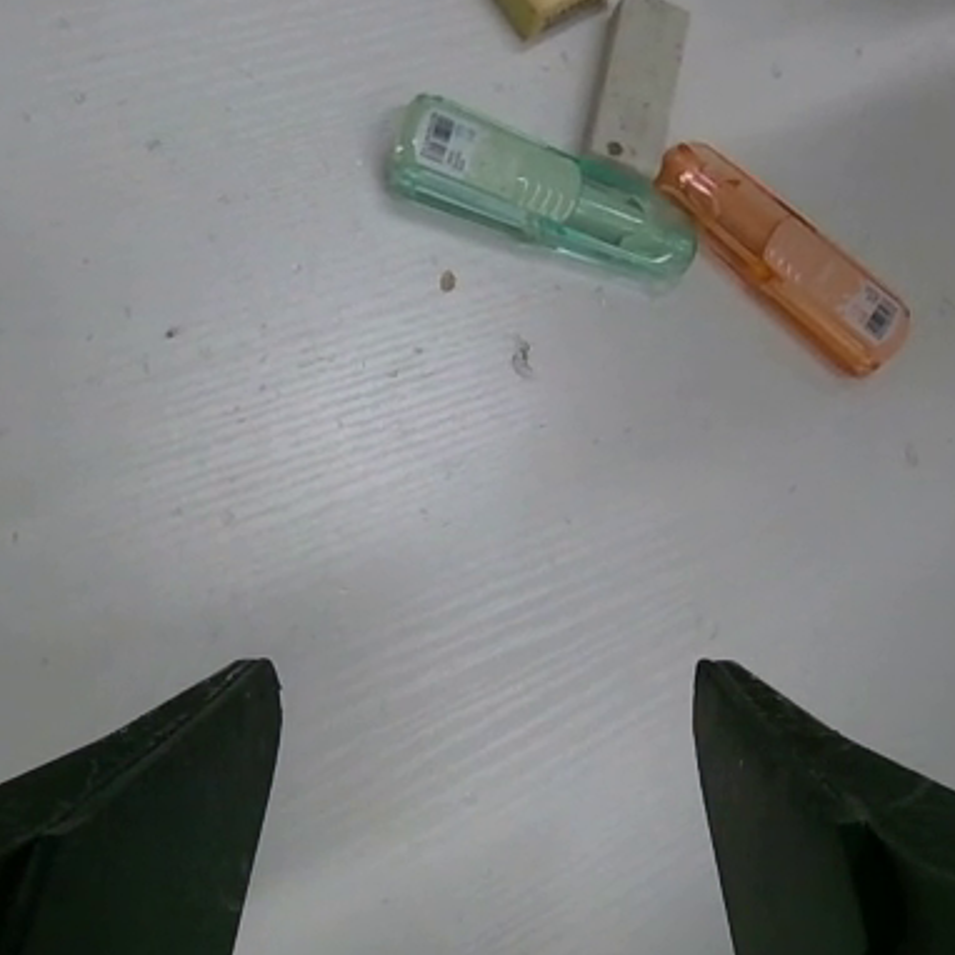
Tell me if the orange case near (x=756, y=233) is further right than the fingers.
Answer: Yes
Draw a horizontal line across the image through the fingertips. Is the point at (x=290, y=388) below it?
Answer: No
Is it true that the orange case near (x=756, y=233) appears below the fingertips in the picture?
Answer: No
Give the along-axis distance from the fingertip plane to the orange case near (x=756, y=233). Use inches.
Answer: Around 6.4 in
